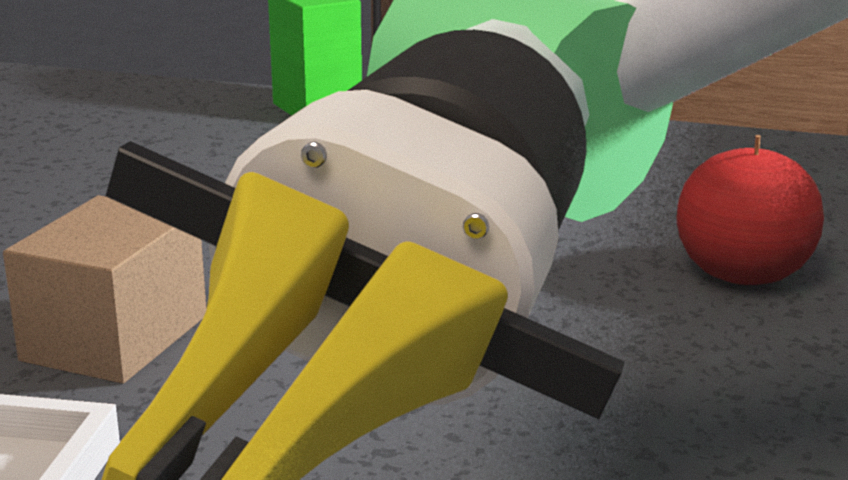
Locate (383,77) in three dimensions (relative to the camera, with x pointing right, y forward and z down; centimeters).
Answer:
(-0.9, 28.2, -3.6)

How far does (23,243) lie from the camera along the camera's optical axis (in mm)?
594

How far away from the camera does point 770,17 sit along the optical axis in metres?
0.384

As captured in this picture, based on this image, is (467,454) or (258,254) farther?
(467,454)

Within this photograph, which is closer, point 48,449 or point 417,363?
point 417,363

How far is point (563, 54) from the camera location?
367 mm

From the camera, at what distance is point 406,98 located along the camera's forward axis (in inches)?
10.88

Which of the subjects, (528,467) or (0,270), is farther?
(0,270)

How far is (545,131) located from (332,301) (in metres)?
0.070

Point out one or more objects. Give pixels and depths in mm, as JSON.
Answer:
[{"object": "box", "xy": [103, 290], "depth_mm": 574}]

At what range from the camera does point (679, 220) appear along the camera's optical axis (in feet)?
2.244

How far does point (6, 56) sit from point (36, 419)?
3551 mm

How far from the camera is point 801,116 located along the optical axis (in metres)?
1.830

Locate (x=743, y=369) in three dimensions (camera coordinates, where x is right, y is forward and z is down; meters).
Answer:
(0.151, 0.605, 0.061)

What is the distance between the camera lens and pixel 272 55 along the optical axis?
96.6 cm

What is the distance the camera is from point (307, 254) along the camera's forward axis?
0.736ft

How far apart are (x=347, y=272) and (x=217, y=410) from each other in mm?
55

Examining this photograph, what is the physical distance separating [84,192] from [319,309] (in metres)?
0.599
